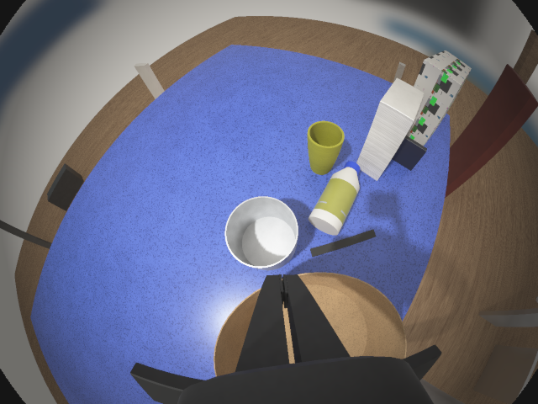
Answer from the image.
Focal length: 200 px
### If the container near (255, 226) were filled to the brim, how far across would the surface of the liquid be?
about 94 millimeters

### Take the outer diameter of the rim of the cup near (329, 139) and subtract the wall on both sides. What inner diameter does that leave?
about 53 millimeters

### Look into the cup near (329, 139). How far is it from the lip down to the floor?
about 92 millimeters

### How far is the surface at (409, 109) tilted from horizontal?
about 0 degrees

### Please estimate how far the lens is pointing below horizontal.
about 65 degrees

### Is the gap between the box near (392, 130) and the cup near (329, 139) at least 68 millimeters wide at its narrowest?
no

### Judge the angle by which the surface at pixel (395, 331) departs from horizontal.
about 88 degrees

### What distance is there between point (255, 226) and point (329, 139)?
about 207 millimeters

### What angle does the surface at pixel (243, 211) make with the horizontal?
about 90 degrees

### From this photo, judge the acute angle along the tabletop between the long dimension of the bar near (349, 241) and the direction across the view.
about 12 degrees

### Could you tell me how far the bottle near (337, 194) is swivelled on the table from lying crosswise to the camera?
about 57 degrees

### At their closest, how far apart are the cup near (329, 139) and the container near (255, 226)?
about 104 millimeters

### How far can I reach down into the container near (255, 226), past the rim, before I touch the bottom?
about 77 millimeters

